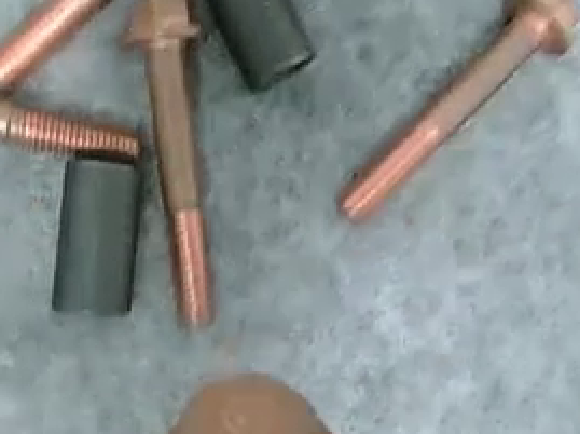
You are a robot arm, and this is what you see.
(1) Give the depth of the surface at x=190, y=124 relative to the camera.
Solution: 0.231 m
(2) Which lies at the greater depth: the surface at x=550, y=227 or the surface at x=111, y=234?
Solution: the surface at x=550, y=227
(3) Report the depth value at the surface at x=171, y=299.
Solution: 0.238 m
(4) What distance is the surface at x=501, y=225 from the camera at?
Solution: 0.253 m
